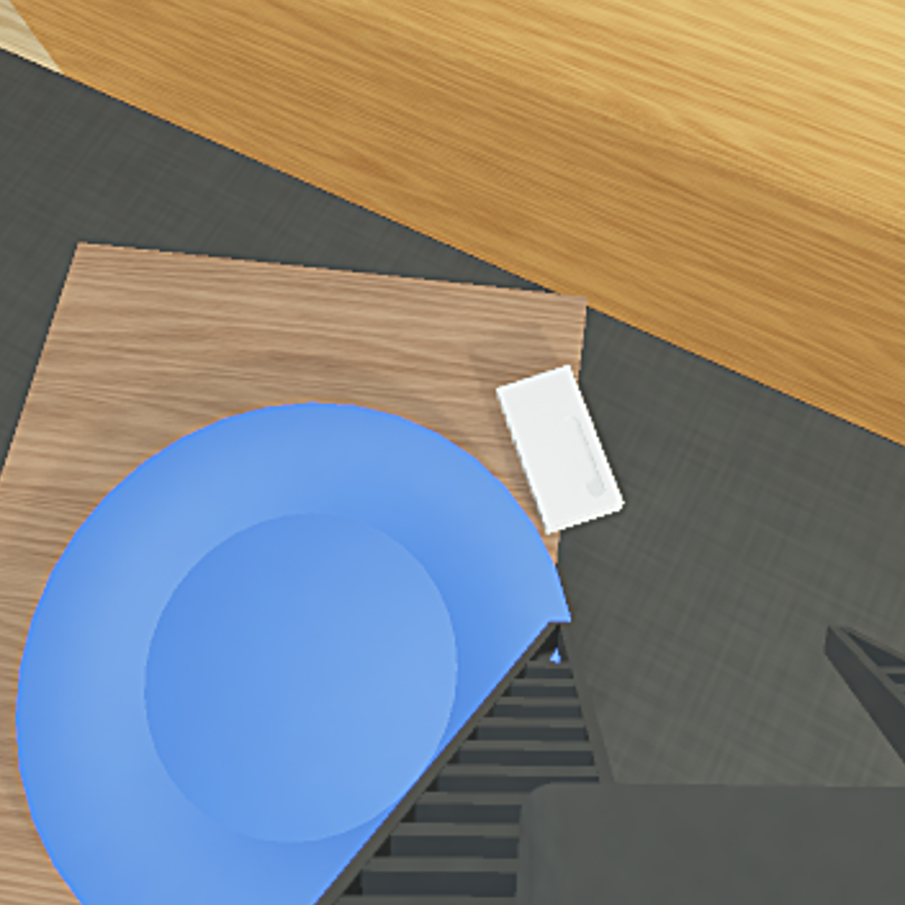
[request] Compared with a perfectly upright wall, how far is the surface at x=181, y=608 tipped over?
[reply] Approx. 89 deg
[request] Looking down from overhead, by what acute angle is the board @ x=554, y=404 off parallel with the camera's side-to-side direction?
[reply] Approx. 73 deg
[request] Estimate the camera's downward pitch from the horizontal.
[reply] Approx. 72 deg
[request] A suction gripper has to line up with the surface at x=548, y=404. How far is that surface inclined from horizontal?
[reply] Approx. 0 deg
